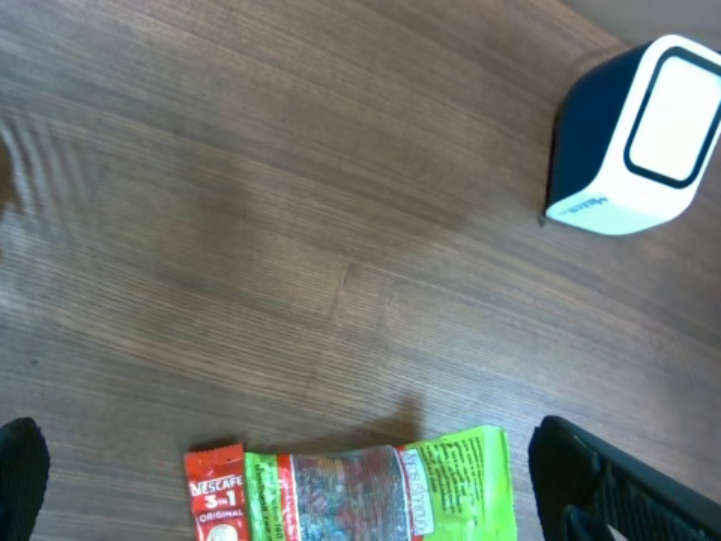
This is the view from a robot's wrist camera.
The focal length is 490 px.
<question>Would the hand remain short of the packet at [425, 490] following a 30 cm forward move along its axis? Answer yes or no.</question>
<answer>No</answer>
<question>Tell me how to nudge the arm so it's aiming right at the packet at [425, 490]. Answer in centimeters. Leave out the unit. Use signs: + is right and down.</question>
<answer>7.9, 17.0</answer>
